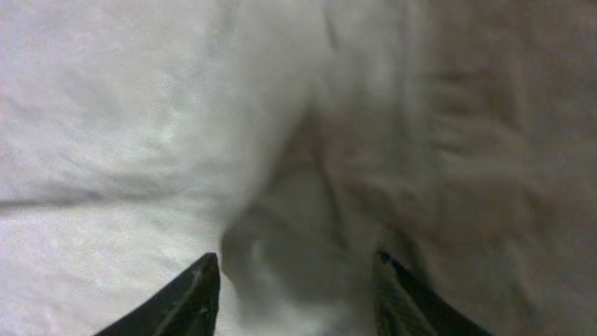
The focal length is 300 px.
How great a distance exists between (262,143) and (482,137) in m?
0.070

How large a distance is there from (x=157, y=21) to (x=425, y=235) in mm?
119

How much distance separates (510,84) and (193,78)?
10.3 cm

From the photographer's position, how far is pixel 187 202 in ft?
0.354

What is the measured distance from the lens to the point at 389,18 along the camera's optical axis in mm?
97

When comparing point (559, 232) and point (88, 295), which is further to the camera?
point (88, 295)

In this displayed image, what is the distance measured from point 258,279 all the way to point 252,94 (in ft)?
0.209

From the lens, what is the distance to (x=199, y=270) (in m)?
0.079

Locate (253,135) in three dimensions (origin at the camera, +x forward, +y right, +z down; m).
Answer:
(0.104, -0.015, -0.011)

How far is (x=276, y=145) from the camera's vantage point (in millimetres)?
103

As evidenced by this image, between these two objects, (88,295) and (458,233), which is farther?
(88,295)

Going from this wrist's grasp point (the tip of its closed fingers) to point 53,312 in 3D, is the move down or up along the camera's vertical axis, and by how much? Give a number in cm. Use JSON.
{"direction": "down", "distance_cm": 2.2}

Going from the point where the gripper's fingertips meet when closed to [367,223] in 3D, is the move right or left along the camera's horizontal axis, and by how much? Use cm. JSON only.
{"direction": "right", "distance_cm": 2.4}

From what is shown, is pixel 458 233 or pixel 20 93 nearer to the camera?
pixel 458 233

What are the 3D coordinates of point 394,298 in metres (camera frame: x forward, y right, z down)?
(0.076, 0.025, 0.033)

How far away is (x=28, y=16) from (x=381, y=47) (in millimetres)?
134

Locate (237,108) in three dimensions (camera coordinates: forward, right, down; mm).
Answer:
(105, -20, -20)

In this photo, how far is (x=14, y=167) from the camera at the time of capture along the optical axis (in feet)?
0.382

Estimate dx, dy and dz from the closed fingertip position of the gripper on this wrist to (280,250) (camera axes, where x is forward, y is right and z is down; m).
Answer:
(0.008, -0.005, -0.006)

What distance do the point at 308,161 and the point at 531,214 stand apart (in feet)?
0.229

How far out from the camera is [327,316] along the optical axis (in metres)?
0.101

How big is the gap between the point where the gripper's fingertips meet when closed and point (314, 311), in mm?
17

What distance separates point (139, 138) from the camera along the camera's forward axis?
110 millimetres

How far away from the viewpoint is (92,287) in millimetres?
115

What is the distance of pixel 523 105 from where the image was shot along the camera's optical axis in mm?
91
